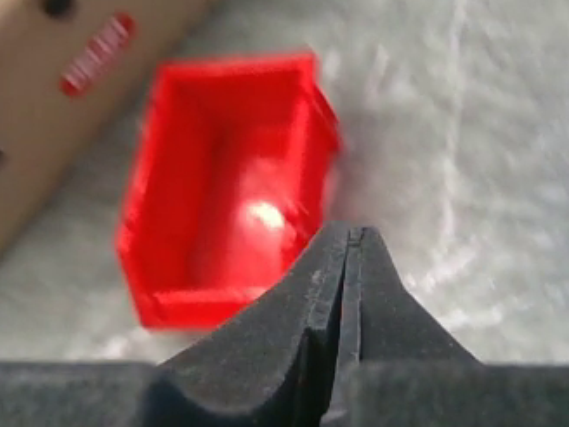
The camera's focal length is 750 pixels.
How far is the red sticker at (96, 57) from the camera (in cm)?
57.2
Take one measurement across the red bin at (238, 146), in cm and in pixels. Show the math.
Real size ≈ 18.5 cm
Opposite edges: (198, 327), (256, 59)
Size in the image = √((256 − 198)² + (327 − 59)²) = 274 px
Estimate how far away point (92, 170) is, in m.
0.615
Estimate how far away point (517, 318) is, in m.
0.477
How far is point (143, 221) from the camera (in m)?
0.492
